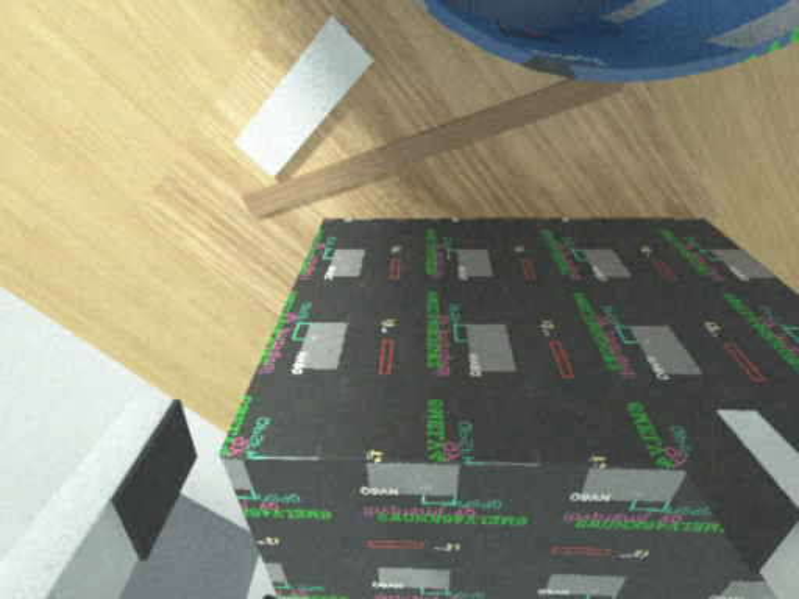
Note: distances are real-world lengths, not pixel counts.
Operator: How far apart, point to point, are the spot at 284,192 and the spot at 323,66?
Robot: 0.079 meters.
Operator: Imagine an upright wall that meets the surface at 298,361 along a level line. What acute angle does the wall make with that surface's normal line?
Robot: 90°.
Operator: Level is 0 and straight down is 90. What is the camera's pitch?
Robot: 55°.
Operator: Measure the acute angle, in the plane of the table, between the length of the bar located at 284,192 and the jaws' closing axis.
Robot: 21°.
